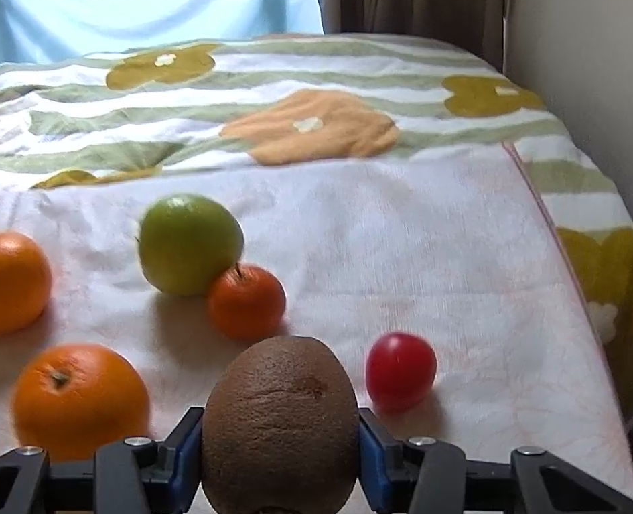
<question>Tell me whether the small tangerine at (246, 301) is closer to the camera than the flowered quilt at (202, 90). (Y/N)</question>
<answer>Y</answer>
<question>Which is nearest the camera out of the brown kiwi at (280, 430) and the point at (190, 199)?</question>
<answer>the brown kiwi at (280, 430)</answer>
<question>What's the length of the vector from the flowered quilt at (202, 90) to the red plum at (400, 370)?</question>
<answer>approx. 874 mm</answer>
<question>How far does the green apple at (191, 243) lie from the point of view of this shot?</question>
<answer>approx. 234 mm</answer>
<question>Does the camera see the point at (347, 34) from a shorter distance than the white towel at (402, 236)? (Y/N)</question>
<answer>N</answer>
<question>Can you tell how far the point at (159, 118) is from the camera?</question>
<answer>approx. 857 mm</answer>
